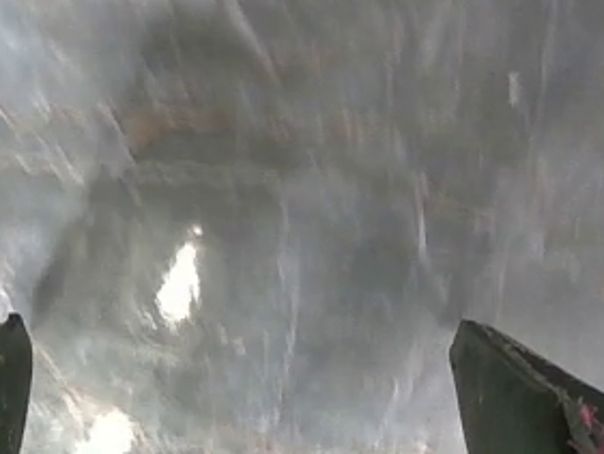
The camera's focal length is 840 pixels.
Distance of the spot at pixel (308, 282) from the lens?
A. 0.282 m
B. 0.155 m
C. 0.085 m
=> B
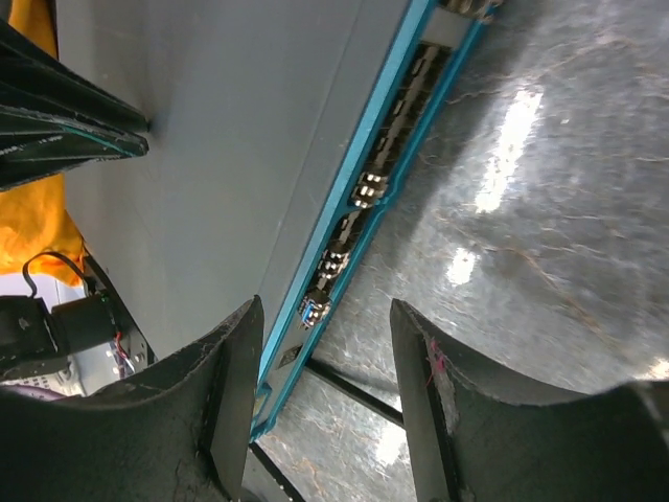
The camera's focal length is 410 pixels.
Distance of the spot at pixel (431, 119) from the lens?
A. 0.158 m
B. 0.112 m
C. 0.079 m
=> A
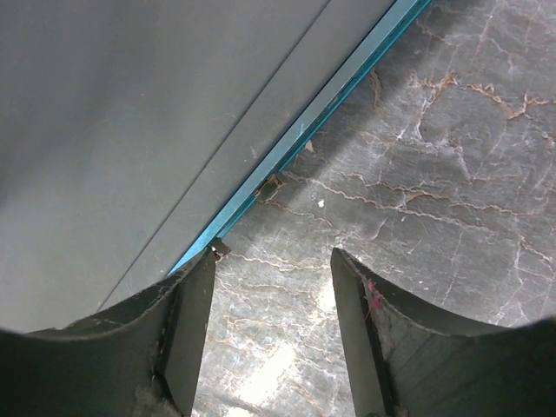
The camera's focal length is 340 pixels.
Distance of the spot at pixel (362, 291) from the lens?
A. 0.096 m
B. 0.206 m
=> A
